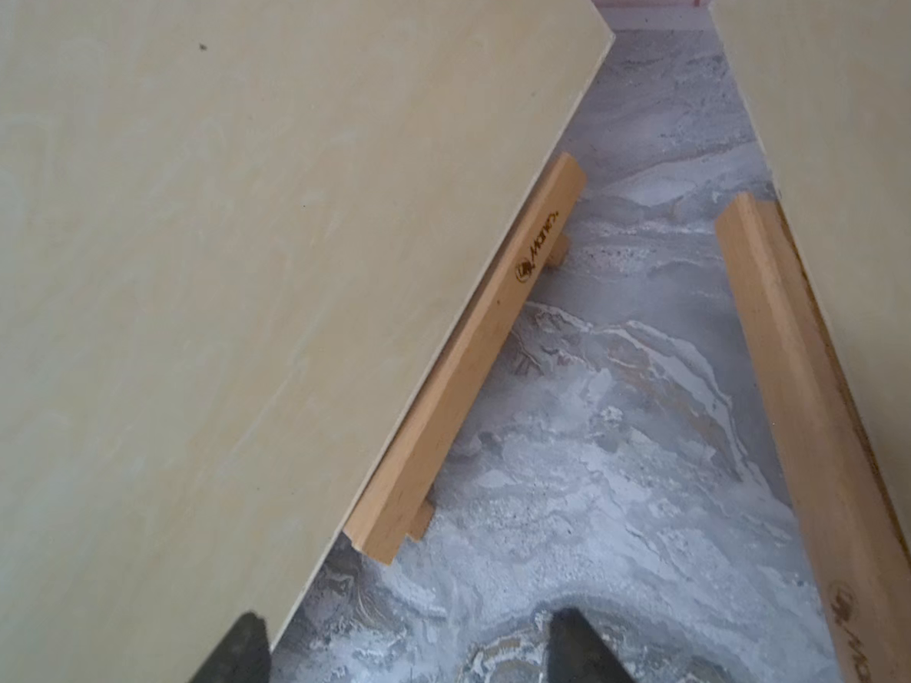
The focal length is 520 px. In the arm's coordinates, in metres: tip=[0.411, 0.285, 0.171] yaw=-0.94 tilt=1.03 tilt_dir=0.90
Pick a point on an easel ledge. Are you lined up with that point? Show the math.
Easel ledge: pixel (471, 356)
Spot straight below the gripper: (564, 651)
Offset right in the picture ~ -0.016 m
Offset up in the picture ~ 0.107 m
Picture right, in the arm's axes = (cos(yaw), sin(yaw)) = (cos(-0.94), sin(-0.94)) = (0.590, -0.808)
Picture up, in the arm's axes = (-sin(yaw), cos(yaw)) = (0.808, 0.590)
Move = offset right * picture right + offset up * picture up = -0.016 * (0.590, -0.808) + 0.107 * (0.808, 0.590) = (0.077, 0.076) m
Goal = tip + move = (0.411, 0.285) + (0.077, 0.076) = (0.488, 0.361) m
Distance to move = sqrt(0.077**2 + 0.076**2) = 0.108 m
Lined up (within 0.02 m)? 0.108 >= 0.02, so no
